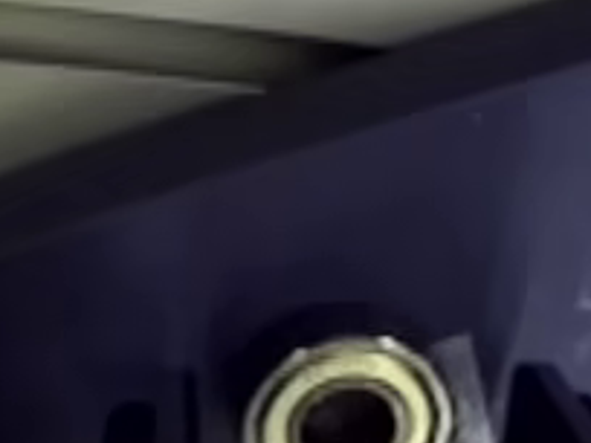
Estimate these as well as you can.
Measured in 3D, the distance from the spot at pixel x=68, y=325 to the spot at pixel x=418, y=33 is 7.2 centimetres.
The camera is separated from the spot at pixel x=491, y=186 by 17.5 centimetres.
The scene depth at the spot at pixel x=68, y=325 is 17.5 centimetres.
In this image, the depth of the spot at pixel x=418, y=33 is roughly 16.8 centimetres.
